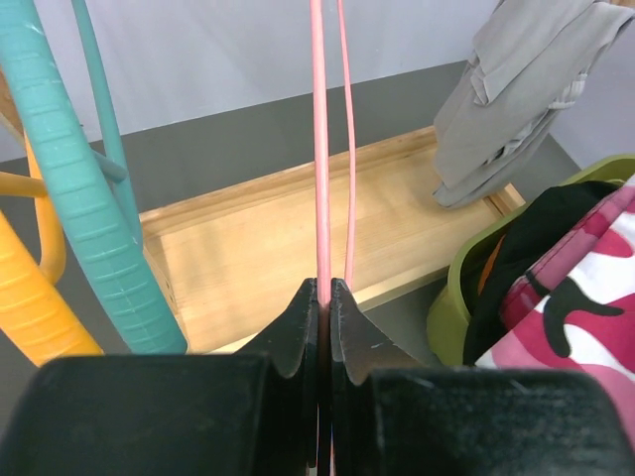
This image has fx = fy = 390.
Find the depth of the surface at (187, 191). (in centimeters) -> 62 cm.
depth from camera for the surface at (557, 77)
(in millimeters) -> 368 mm.
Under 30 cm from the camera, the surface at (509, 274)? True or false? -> False.
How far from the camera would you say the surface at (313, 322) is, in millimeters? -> 99 mm.
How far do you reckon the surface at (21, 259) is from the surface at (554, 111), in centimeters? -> 49 cm.
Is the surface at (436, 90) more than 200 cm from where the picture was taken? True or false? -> False.
